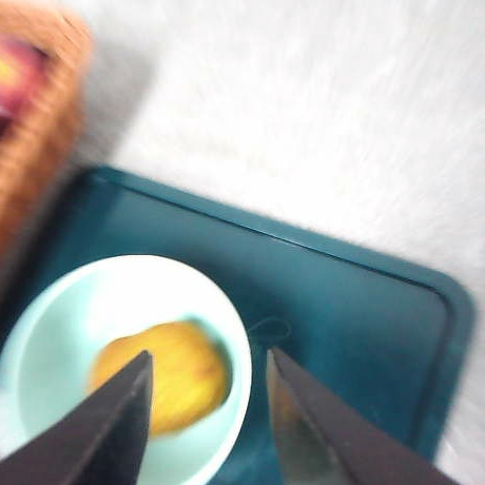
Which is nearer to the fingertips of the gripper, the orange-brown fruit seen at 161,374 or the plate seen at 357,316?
orange-brown fruit
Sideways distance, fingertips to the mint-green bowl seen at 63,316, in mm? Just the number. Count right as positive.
-78
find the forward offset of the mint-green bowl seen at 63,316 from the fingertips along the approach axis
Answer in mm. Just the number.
121
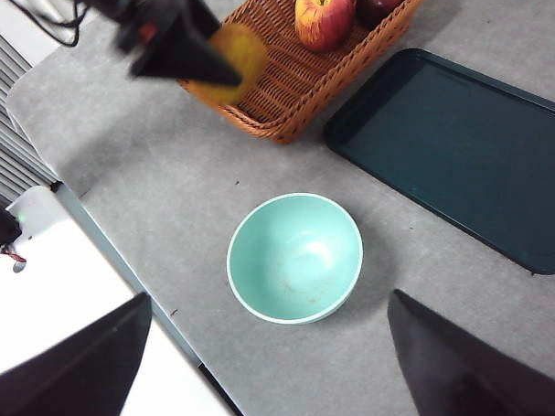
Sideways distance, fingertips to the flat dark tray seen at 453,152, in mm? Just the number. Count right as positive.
+184
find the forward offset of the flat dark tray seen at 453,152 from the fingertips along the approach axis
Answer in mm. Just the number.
300
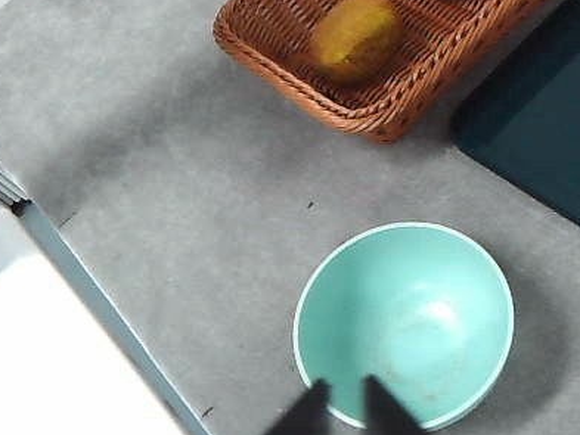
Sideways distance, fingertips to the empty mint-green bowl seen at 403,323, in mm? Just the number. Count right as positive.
+37
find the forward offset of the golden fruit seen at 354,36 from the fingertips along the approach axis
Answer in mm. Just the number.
385
